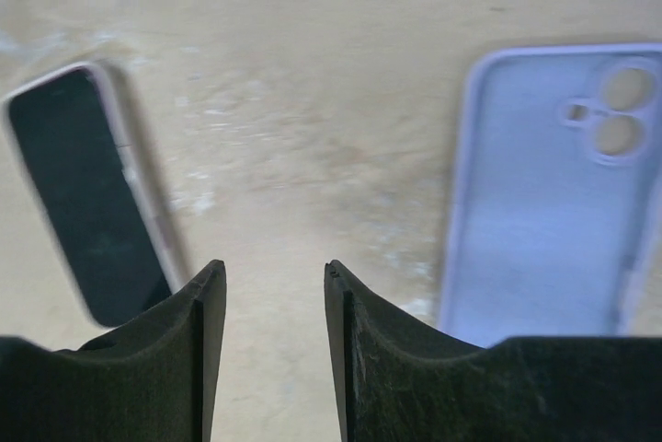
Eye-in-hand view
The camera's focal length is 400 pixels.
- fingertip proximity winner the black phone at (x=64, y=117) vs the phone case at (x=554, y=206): the phone case
